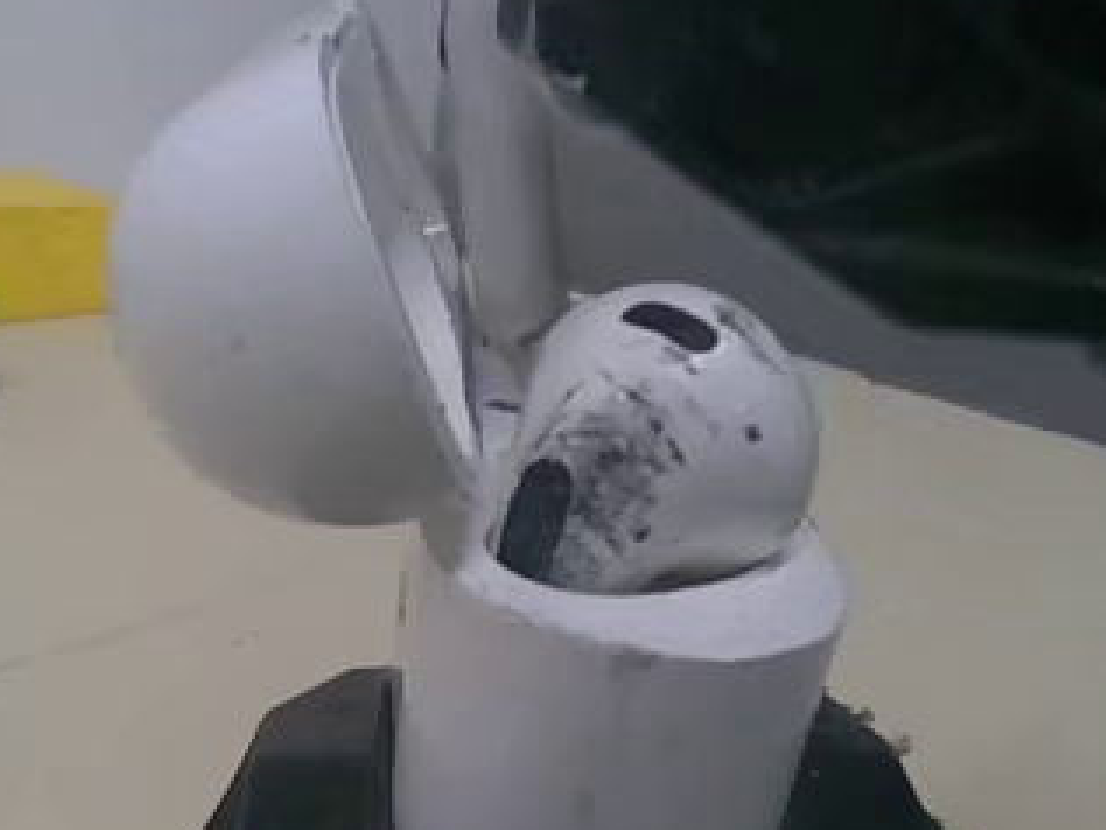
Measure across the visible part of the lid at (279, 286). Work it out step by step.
Physical size ~ 2.1 cm
Endpoints: (226, 79), (340, 523)
Size in pixels = sqrt((340 - 226)**2 + (523 - 79)**2) = 458 px
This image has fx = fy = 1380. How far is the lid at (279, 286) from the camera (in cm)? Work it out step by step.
Depth = focal length * physical size / size in pixels = 1380 * 2.1 / 458 = 6.3 cm
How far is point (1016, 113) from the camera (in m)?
0.06
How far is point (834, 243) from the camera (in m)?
0.07
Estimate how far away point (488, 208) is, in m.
0.07
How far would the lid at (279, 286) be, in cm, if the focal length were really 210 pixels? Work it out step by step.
Depth = focal length * physical size / size in pixels = 210 * 2.1 / 458 = 1.0 cm
